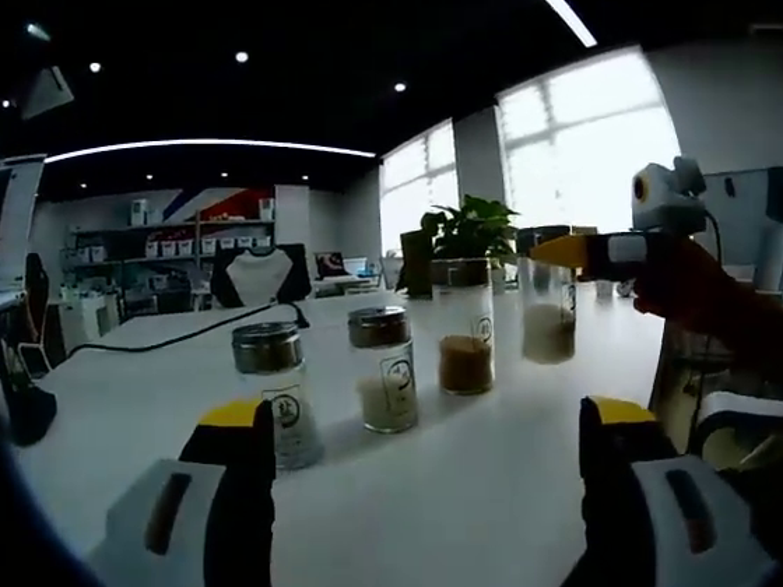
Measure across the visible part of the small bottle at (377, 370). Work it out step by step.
Real size ≈ 4.0 cm
Opposite edges: (356, 373), (413, 366)
Size in the image = sqrt((413 - 356)^2 + (373 - 366)^2) = 57 px
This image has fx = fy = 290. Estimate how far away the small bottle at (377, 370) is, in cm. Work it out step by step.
Distance from the camera = focal length * real size / size in the image = 290 * 4.0 / 57 = 20.4 cm
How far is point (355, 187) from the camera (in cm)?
497.9
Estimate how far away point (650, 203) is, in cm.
20.4
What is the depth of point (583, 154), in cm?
211.8
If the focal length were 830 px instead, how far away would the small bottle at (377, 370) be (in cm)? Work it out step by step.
Distance from the camera = focal length * real size / size in the image = 830 * 4.0 / 57 = 58.2 cm
